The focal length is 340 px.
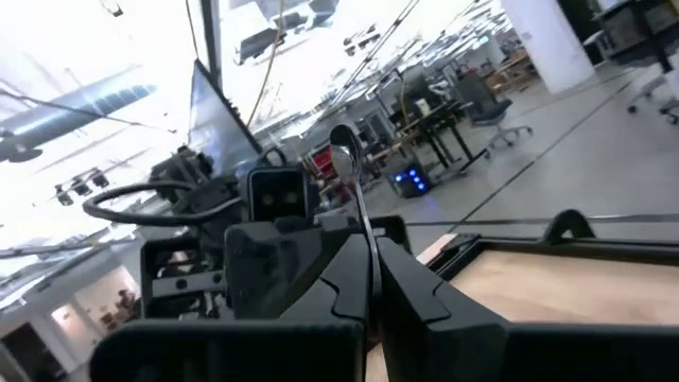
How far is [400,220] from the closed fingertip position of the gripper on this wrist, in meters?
0.164

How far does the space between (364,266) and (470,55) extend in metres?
5.693

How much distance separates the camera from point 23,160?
3.032 meters

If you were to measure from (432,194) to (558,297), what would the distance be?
172.10 inches

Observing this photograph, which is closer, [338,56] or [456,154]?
[338,56]

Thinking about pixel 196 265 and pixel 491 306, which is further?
pixel 491 306

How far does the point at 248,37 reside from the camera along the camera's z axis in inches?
139.24

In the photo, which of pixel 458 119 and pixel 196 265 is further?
pixel 458 119

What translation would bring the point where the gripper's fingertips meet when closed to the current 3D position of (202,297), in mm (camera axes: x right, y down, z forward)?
(-93, 44, 97)

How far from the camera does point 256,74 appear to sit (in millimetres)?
3924

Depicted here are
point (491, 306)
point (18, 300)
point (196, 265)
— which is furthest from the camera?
point (18, 300)

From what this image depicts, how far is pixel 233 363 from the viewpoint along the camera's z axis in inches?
1.39

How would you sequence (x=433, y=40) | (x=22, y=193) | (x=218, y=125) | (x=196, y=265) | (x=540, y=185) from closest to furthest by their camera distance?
(x=196, y=265) → (x=218, y=125) → (x=540, y=185) → (x=22, y=193) → (x=433, y=40)

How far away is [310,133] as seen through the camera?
4851mm

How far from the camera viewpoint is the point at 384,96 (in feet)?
16.027

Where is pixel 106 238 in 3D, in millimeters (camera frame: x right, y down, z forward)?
(-2704, 524, 3975)

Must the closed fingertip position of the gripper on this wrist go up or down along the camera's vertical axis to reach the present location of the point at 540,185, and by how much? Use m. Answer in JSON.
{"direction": "up", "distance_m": 0.088}

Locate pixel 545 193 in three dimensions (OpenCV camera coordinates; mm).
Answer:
(1692, 5, 2826)

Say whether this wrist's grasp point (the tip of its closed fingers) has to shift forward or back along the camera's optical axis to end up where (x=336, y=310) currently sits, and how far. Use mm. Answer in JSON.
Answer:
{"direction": "back", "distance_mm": 48}

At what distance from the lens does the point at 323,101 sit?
478.2 centimetres

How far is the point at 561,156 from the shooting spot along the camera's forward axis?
3.332m

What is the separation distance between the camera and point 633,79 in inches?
154.56

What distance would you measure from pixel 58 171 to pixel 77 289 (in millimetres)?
1381

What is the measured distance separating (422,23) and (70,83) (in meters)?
4.157

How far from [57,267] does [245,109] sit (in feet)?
9.031

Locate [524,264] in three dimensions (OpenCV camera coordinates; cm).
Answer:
(27.5, 10.7, 51.3)

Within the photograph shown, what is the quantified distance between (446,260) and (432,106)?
14.001ft
